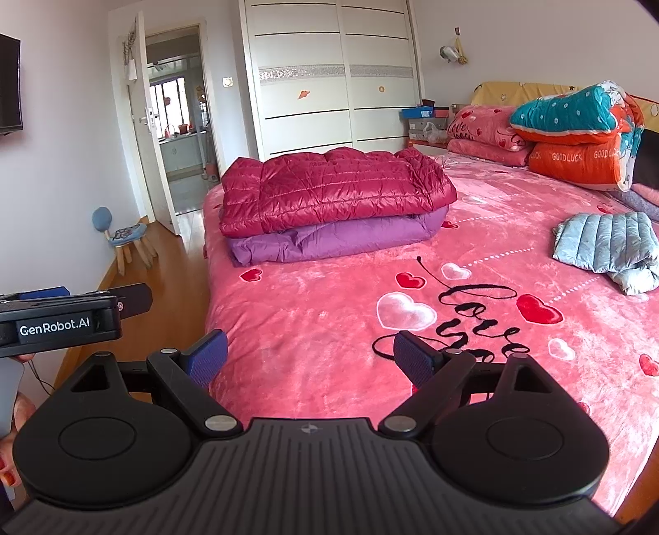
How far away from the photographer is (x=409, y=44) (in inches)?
99.92

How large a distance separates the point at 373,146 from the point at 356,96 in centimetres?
55.4

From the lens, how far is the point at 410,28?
7.972 feet

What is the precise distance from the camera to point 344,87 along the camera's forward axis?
2.658 m

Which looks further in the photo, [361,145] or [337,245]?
[361,145]

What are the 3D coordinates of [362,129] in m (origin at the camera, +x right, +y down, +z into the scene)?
(0.412, -1.423, 2.902)

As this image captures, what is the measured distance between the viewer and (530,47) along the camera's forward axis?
1.341m

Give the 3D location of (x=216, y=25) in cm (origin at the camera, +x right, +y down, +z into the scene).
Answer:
(-103.4, -241.1, 221.1)

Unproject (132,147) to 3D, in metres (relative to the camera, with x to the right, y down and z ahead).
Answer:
(-1.635, -1.068, 2.167)

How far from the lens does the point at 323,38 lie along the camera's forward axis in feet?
7.777

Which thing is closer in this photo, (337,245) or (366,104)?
(337,245)

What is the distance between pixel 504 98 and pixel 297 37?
6.289ft

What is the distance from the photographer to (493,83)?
1.833 m

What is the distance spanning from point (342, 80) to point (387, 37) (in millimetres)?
729

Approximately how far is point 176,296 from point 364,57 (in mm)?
2733

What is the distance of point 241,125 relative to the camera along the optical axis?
9.129 feet

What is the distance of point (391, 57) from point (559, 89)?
1847 mm

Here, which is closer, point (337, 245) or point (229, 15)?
point (337, 245)

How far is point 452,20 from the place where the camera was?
6.213 feet

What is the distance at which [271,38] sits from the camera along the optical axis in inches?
89.53

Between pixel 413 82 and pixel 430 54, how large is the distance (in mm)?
416
